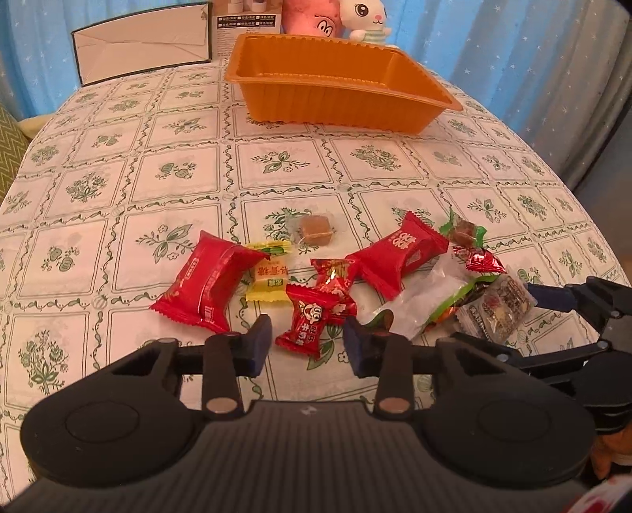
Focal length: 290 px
The range from the camera to the small red candy at [305, 322] is 0.16 metres.
Between the surface at [287, 192] and the surface at [149, 380], the one lying at greater depth is the surface at [287, 192].
The distance from the camera to the surface at [115, 138] is 0.28 metres.
